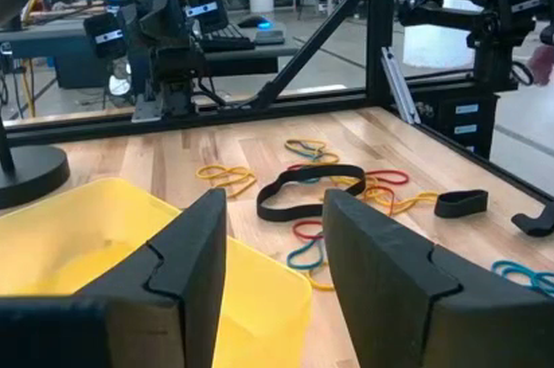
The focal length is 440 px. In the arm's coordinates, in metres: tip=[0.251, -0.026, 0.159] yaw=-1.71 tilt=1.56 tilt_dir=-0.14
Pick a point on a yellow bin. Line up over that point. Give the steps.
Yellow bin: at (63, 233)
Going straight down, the gripper lands: below the picture
Error right in the picture ~ -0.166 m
Error up in the picture ~ 0.219 m
Picture right, in the arm's axes = (cos(yaw), sin(yaw)) = (cos(-1.71), sin(-1.71)) = (-0.139, -0.990)
Picture up, in the arm's axes = (-sin(yaw), cos(yaw)) = (0.990, -0.139)
Move = error right * picture right + error up * picture up = -0.166 * (-0.139, -0.990) + 0.219 * (0.990, -0.139) = (0.240, 0.134) m
New position = tip + move = (0.251, -0.026) + (0.240, 0.134) = (0.491, 0.108) m
Length of the move = sqrt(0.240**2 + 0.134**2) = 0.275 m
Lined up before the move (within 0.02 m)? 0.275 >= 0.02, so no
